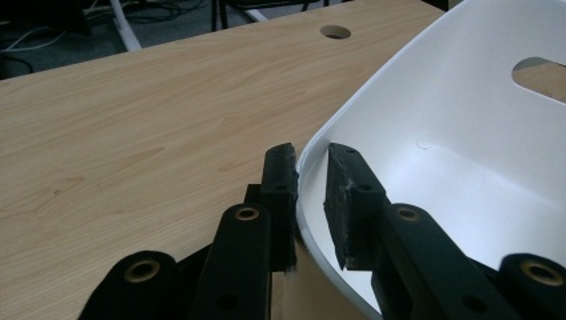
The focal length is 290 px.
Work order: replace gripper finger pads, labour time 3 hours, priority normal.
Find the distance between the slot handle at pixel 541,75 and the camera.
About 0.409 metres.
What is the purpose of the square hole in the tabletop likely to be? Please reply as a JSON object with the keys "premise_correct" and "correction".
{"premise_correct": false, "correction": "The hole in the tabletop is round, not square; it may be intended for passing cables through."}
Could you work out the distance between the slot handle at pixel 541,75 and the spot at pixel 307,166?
About 0.479 metres.
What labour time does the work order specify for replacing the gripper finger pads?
The work order specifies a labour time of 3 hours.
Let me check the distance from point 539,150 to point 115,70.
About 0.455 metres.
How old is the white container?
The age of the white container cannot be determined from the photo.
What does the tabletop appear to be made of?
Wood or wood-effect laminate
